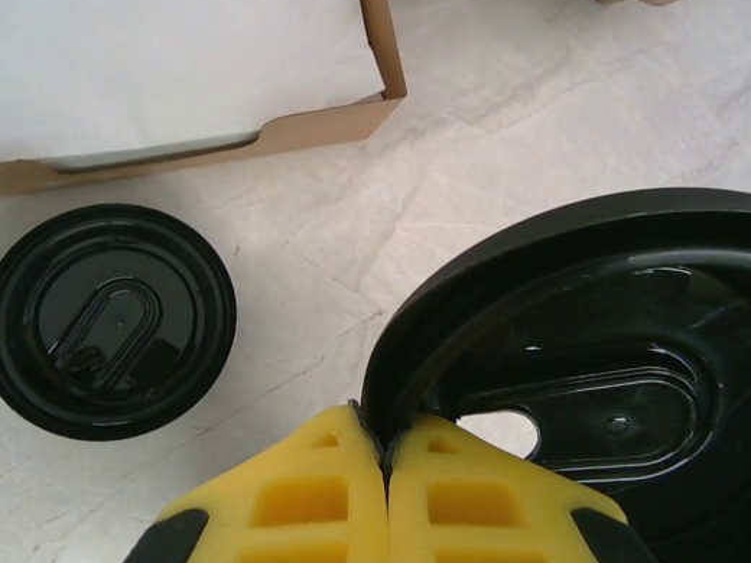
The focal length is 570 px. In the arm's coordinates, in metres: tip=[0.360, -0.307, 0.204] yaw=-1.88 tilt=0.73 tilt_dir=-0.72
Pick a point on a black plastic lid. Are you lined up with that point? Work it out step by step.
Black plastic lid: at (624, 363)
Spot straight below the gripper: (254, 388)
Offset right in the image ≈ 0.042 m
Offset up in the image ≈ 0.013 m
Image right, in the arm's axes = (cos(yaw), sin(yaw)) = (cos(-1.88), sin(-1.88)) = (-0.304, -0.953)
Image up, in the arm's axes = (-sin(yaw), cos(yaw)) = (0.953, -0.304)
Move = offset right × image right + offset up × image up = 0.042 × (-0.304, -0.953) + 0.013 × (0.953, -0.304) = (0.000, -0.044) m
Target = tip + move = (0.360, -0.307) + (0.000, -0.044) = (0.360, -0.351) m
Length of the move = √(0.000² + (-0.044)²) = 0.044 m
Lined up (within 0.02 m)? 0.044 ≥ 0.02, so no
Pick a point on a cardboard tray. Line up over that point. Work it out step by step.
Cardboard tray: at (371, 23)
Spot straight below the gripper: (254, 388)
Offset right in the image ≈ 0.039 m
Offset up in the image ≈ 0.158 m
Image right, in the arm's axes = (cos(yaw), sin(yaw)) = (cos(-1.88), sin(-1.88)) = (-0.304, -0.953)
Image up, in the arm's axes = (-sin(yaw), cos(yaw)) = (0.953, -0.304)
Move = offset right × image right + offset up × image up = 0.039 × (-0.304, -0.953) + 0.158 × (0.953, -0.304) = (0.139, -0.085) m
Target = tip + move = (0.360, -0.307) + (0.139, -0.085) = (0.499, -0.392) m
Length of the move = √(0.139² + (-0.085)²) = 0.163 m
Lined up before the move (within 0.02 m)? 0.163 ≥ 0.02, so no
